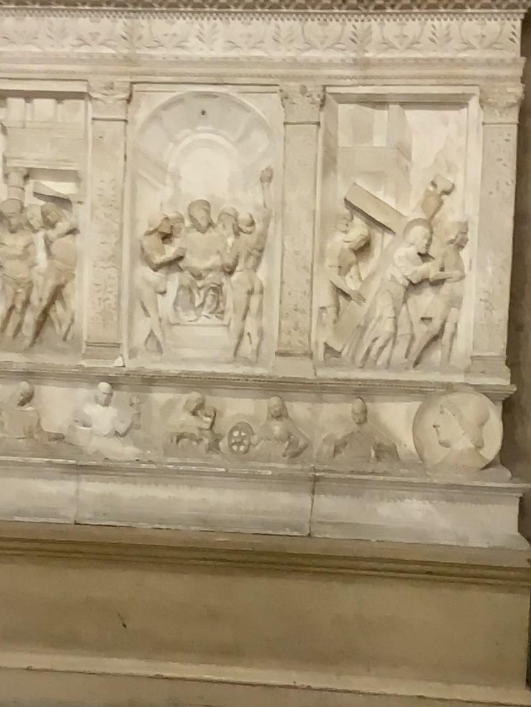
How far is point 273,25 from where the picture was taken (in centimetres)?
408

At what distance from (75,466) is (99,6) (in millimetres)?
1834

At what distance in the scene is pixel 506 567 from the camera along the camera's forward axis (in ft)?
13.2

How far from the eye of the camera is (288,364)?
4.14 meters

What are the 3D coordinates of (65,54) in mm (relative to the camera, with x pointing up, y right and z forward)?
(1194, -798, 4123)

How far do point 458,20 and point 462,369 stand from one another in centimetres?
135

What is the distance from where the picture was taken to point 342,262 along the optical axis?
13.6 feet

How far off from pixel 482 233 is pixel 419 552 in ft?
4.20

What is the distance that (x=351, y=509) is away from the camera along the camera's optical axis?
405cm

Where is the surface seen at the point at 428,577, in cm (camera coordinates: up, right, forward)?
(-87, 63, 402)

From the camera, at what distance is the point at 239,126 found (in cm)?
415

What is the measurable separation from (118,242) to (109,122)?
484 millimetres

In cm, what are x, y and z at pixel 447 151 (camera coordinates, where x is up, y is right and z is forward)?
(80, 72, 412)

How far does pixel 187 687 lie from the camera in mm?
4005

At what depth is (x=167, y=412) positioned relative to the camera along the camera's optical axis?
4.15 m

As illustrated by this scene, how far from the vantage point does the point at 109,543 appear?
13.3 feet
